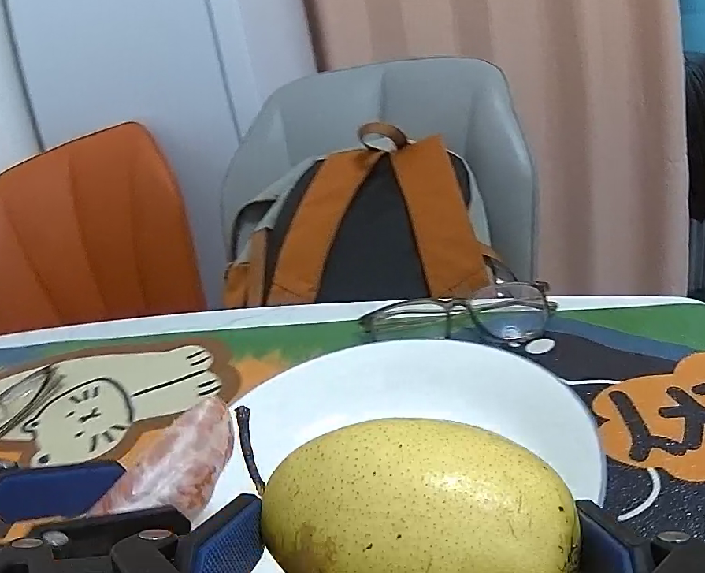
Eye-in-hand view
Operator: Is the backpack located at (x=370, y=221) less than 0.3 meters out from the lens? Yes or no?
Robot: no
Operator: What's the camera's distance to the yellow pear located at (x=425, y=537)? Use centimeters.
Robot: 9.6 centimeters
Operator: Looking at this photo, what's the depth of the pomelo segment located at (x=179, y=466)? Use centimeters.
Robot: 18.0 centimeters
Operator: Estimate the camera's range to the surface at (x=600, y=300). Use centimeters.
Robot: 41.9 centimeters
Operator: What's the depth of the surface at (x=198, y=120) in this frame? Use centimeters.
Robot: 107.8 centimeters
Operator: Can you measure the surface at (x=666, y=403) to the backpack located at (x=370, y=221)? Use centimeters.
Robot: 47.0 centimeters
